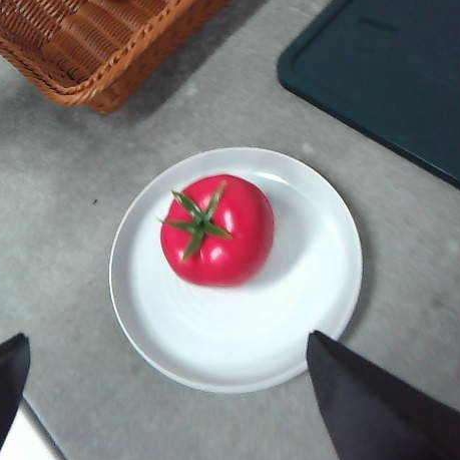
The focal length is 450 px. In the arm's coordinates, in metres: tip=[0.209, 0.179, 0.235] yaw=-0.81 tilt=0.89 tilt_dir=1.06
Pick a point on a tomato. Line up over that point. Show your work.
Tomato: at (217, 230)
Spot straight below the gripper: (273, 417)
Gap right in the image ≈ -0.016 m
Gap up in the image ≈ 0.105 m
Image right, in the arm's axes = (cos(yaw), sin(yaw)) = (cos(-0.81), sin(-0.81)) = (0.689, -0.724)
Image up, in the arm's axes = (-sin(yaw), cos(yaw)) = (0.724, 0.689)
Move = gap right × image right + gap up × image up = -0.016 × (0.689, -0.724) + 0.105 × (0.724, 0.689) = (0.065, 0.084) m
Target = tip + move = (0.209, 0.179) + (0.065, 0.084) = (0.274, 0.263) m
Length of the move = √(0.065² + 0.084²) = 0.106 m
Lined up before moving (within 0.02 m)? 0.106 ≥ 0.02, so no
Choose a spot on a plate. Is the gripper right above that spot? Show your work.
Plate: at (301, 320)
Spot straight below the gripper: (273, 417)
Gap right in the image ≈ 0.025 m
Gap up in the image ≈ 0.061 m
Image right, in the arm's axes = (cos(yaw), sin(yaw)) = (cos(-0.81), sin(-0.81)) = (0.689, -0.724)
Image up, in the arm's axes = (-sin(yaw), cos(yaw)) = (0.724, 0.689)
Move = gap right × image right + gap up × image up = 0.025 × (0.689, -0.724) + 0.061 × (0.724, 0.689) = (0.061, 0.024) m
Target = tip + move = (0.209, 0.179) + (0.061, 0.024) = (0.270, 0.203) m
Length of the move = √(0.061² + 0.024²) = 0.066 m
Lined up (within 0.02 m)? 0.066 ≥ 0.02, so no
